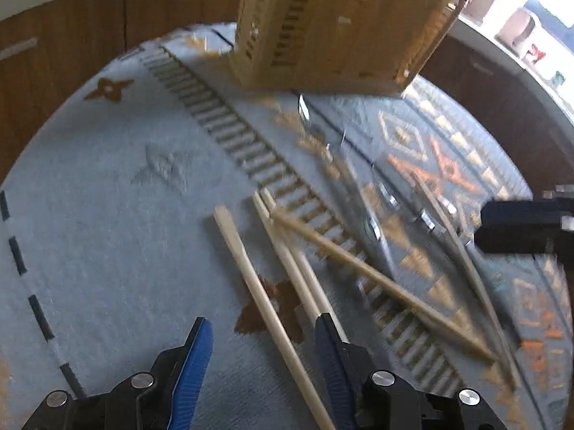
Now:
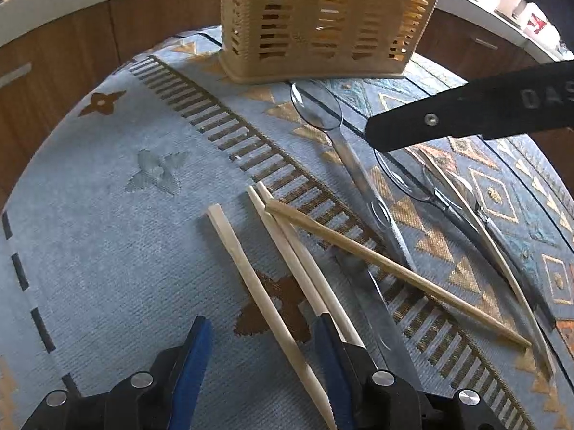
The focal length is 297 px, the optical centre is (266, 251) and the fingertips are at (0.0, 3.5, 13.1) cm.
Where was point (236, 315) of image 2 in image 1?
[236, 315]
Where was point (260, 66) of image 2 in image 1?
[270, 73]
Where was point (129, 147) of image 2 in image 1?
[137, 139]
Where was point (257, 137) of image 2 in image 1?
[263, 143]
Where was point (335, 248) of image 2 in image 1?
[330, 258]
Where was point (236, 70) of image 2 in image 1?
[245, 74]
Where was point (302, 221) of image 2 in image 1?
[302, 230]
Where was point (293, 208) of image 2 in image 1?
[293, 217]
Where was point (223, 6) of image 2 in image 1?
[243, 9]
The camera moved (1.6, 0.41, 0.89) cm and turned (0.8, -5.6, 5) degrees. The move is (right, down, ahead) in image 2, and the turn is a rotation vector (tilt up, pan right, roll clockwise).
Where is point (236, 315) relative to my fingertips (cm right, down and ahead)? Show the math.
Same point in image 1: (236, 315)
Lens distortion: small
Corrected for the turn = (236, 315) rotated by (-0.8, 5.6, -5) degrees = (271, 320)
Parallax in x = 271 - 236 = 35 px
Pixels from centre = 271 - 266 = 5 px
Depth = (focal length × move right - pixels from centre × move ahead) / parallax = (297 × 1.6 - 5 × 0.89) / 35 = (475.2 - 4.45) / 35 = 470.75 / 35 = 13.4 cm
Right of the camera = (x - centre x) × depth / focal length = (236 - 266) × 13.4 / 297 = -1.4 cm
Down from the camera = (y - centre y) × depth / focal length = (315 - 251) × 13.4 / 297 = 2.9 cm
Offset = (right, down, depth) - fingertips = (-1.4, 2.9, 13.4) - (0.0, 3.5, 13.1) = (-1.4, -0.6, 0.3) cm
Would closing now pinch that exact spot? maybe
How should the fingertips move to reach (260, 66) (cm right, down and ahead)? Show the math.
Same point in image 1: (270, 73)
Lens distortion: significant, but it mostly cancels in the depth
Corrected for the turn = (270, 73) rotated by (-0.8, 5.6, -5) degrees = (284, 77)
Parallax in x = 284 - 260 = 24 px
Pixels from centre = 284 - 266 = 18 px
Depth = (focal length × move right - pixels from centre × move ahead) / parallax = (297 × 1.6 - 18 × 0.89) / 24 = (475.2 - 16.02) / 24 = 459.18 / 24 = 19.1 cm
Right of the camera ≈ -0.4 cm
Down from the camera ≈ -13.9 cm
Offset = (right, down, depth) - fingertips = (-0.4, -13.9, 19.1) - (0.0, 3.5, 13.1) = (-0.4, -17.4, 6.0) cm
Would closing now pinch that exact spot? no
